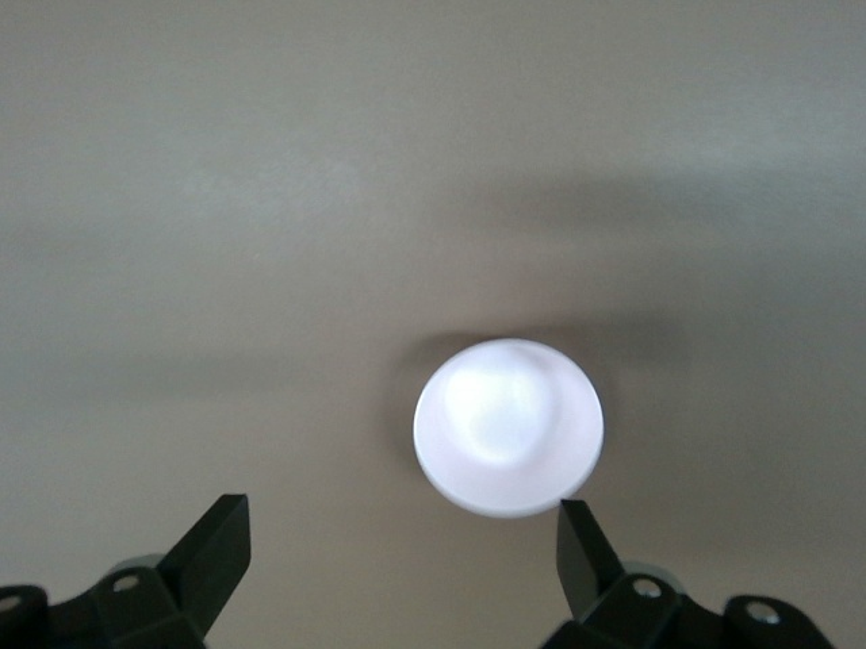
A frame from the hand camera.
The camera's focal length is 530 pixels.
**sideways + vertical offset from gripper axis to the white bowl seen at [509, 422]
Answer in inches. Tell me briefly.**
You'd move 2.4 inches to the right and 0.8 inches down.

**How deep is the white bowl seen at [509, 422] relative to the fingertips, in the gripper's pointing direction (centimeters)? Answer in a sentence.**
For the fingertips to be even with the white bowl seen at [509, 422], the arm must advance 20.7 centimeters.

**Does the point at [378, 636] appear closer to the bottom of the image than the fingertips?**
Yes.

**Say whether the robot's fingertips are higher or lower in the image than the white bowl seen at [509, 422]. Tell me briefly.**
In the image, the robot's fingertips appear lower than the white bowl seen at [509, 422].

